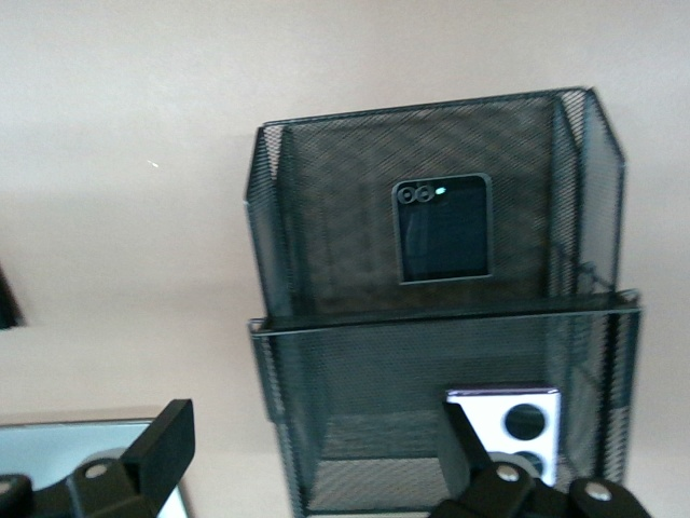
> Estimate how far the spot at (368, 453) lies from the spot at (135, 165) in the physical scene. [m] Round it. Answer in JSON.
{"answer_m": 0.37}
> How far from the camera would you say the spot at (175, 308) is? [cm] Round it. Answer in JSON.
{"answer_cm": 45}
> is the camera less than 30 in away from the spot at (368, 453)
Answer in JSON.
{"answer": true}
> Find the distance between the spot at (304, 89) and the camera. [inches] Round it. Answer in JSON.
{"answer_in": 15}
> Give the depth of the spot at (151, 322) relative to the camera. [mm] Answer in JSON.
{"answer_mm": 463}
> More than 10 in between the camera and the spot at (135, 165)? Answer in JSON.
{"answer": true}
